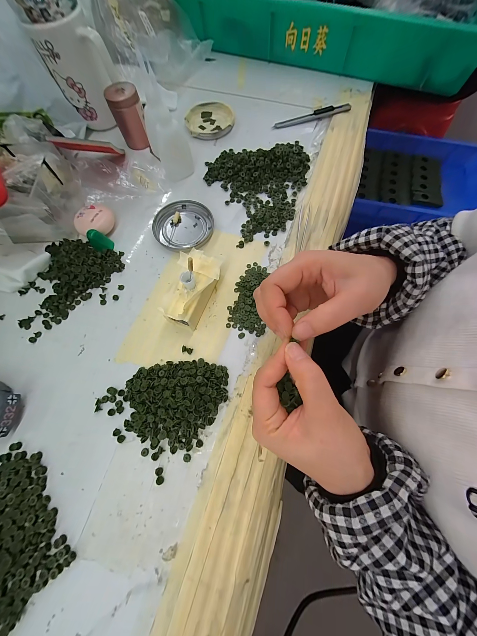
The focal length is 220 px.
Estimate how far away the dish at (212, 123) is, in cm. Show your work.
Opposite edges: (184, 121), (234, 121)
Actual span: about 8.3 cm
Apparent span = 234 - 184 = 50 px
Distance from the camera = focal length * actual span / apparent span = 220 * 8.3 / 50 = 36.5 cm
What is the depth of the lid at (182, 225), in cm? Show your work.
Opposite edges: (152, 225), (213, 225)
Actual span: about 8.3 cm
Apparent span = 213 - 152 = 61 px
Distance from the camera = focal length * actual span / apparent span = 220 * 8.3 / 61 = 29.9 cm
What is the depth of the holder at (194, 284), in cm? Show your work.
Opposite edges: (201, 251), (171, 320)
Actual span: about 8.6 cm
Apparent span = sqrt((201 - 171)^2 + (320 - 251)^2) = 75 px
Distance from the camera = focal length * actual span / apparent span = 220 * 8.6 / 75 = 25.2 cm
